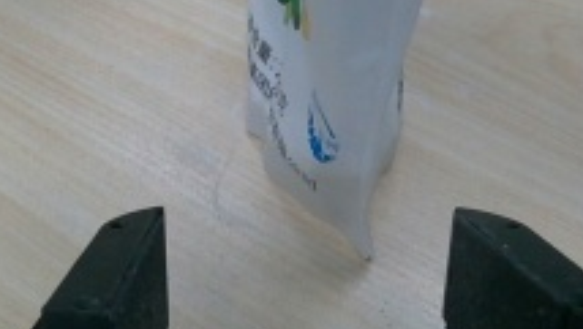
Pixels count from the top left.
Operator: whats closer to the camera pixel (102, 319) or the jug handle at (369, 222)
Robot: jug handle not found
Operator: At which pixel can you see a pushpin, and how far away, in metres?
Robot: not in frame
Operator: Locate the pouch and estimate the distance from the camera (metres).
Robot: (336, 53), 0.104 m
